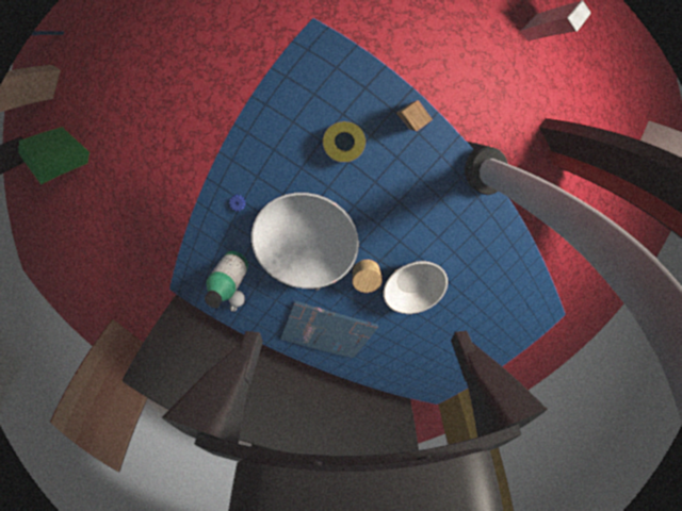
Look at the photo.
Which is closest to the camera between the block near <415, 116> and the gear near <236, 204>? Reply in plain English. Going with the block.
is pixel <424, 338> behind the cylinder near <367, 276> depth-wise yes
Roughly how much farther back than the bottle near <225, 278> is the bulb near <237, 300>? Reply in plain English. It's 9.7cm farther away.
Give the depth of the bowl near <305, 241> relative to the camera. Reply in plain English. Roughly 43.4cm from the viewpoint.
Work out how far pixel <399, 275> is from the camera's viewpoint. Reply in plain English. About 47.4cm from the camera.
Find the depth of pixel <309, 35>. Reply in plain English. Pixel <309, 35> sits about 24.9cm away.
